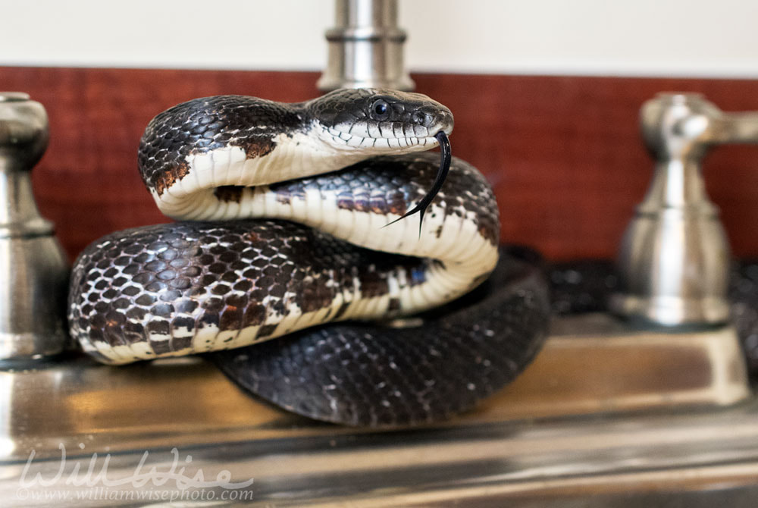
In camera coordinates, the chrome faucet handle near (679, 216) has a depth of 27.4 centimetres.
